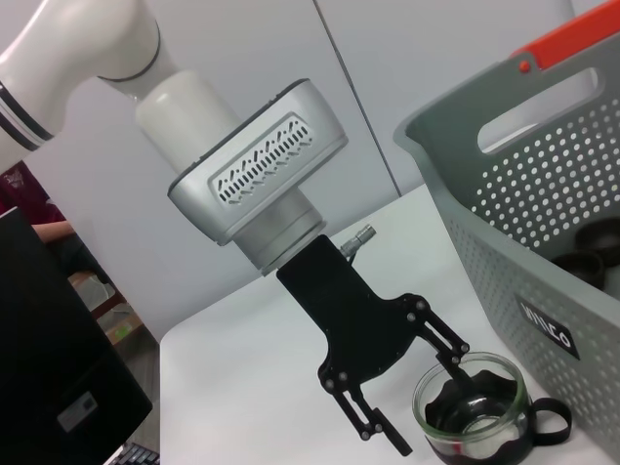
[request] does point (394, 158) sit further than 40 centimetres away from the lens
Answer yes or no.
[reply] Yes
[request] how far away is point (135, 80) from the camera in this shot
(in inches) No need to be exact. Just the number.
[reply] 16
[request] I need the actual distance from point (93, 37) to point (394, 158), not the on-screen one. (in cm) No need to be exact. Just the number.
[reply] 49
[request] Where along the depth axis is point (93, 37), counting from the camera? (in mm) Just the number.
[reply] 361
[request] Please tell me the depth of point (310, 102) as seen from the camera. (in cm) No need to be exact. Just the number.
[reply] 33
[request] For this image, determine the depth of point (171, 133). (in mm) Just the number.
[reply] 360
